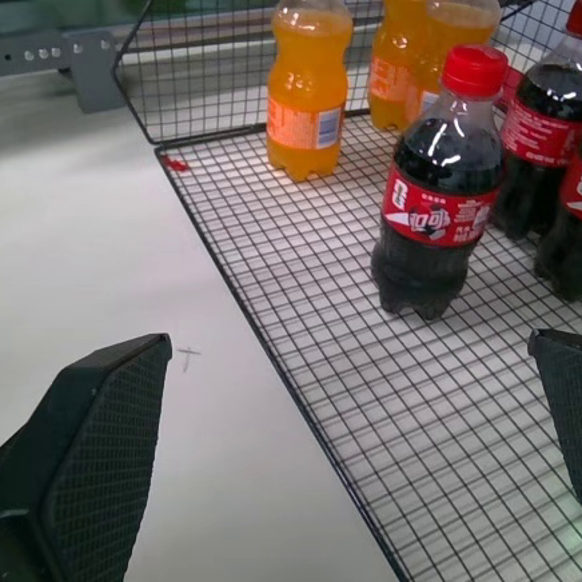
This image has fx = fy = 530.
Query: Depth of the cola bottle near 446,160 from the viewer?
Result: The camera is 27.0 centimetres from the cola bottle near 446,160.
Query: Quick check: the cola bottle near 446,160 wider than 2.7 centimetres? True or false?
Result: true
